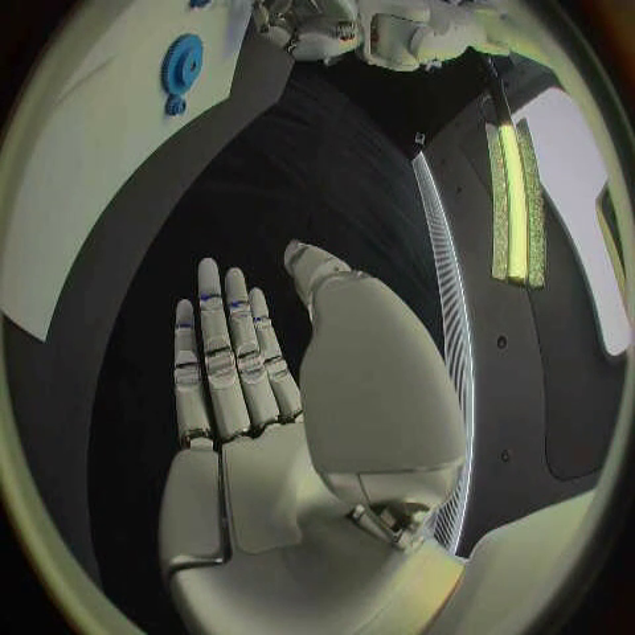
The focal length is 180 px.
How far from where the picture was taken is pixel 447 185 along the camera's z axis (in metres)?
1.57

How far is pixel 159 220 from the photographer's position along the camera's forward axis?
0.21 metres

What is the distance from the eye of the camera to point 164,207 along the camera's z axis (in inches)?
8.34

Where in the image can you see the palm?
(244, 384)
